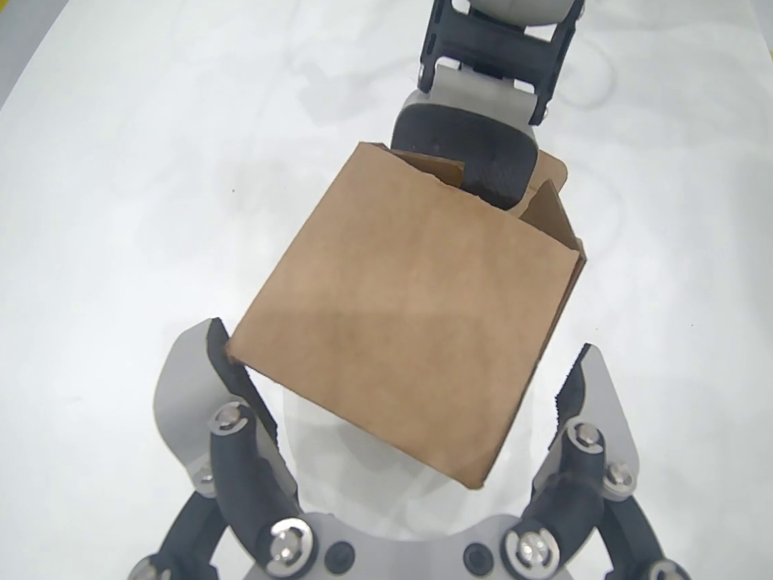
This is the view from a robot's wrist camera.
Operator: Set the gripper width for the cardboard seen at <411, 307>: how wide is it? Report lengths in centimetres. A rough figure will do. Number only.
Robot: 8
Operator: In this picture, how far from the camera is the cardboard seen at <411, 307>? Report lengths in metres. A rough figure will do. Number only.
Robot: 0.10
